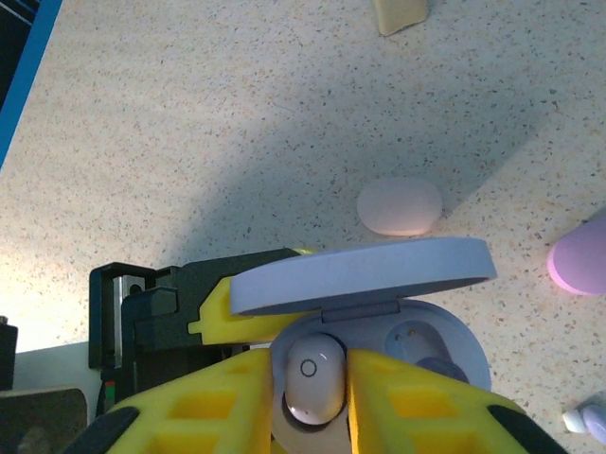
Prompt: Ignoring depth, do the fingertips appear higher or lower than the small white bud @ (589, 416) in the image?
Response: The fingertips are higher in the image.

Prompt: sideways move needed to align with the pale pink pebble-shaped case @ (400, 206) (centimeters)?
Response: Looks like 6.5 centimeters to the right.

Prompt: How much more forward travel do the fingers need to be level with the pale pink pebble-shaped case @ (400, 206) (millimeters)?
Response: 174 millimeters or so.

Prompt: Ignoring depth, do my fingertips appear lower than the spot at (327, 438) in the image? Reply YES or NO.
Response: NO.

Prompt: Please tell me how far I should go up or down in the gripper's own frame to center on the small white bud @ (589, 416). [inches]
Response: Move 4.7 inches down.

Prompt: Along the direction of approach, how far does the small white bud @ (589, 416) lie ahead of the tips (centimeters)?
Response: Still 7.7 centimeters.

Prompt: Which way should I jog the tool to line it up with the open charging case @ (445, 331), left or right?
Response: Going by the photo, right.

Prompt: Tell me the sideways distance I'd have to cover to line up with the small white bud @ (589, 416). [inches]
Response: That's 6.5 inches to the right.

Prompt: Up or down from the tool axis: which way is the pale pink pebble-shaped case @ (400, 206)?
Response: Go down.

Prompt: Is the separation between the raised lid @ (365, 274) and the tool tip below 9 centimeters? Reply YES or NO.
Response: YES

